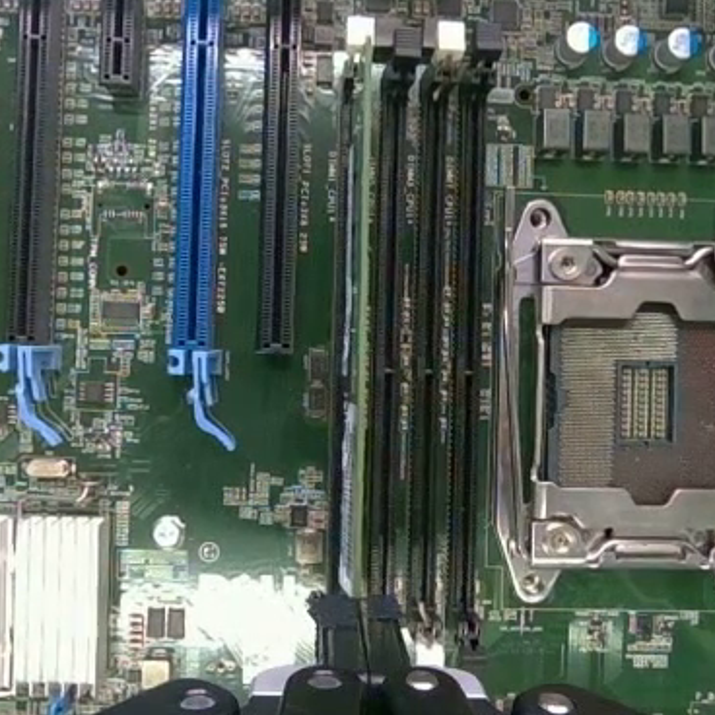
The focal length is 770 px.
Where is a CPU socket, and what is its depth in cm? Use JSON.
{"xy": [655, 385], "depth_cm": 19.9}
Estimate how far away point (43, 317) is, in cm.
19.4
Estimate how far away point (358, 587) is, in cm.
19.1
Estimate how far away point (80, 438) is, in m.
0.196
